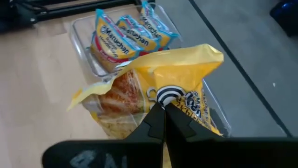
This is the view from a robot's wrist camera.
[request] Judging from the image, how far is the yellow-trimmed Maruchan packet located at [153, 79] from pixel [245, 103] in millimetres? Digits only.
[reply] 1662
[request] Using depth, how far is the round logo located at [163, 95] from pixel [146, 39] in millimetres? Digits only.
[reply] 288
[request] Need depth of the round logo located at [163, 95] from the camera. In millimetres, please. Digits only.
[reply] 102
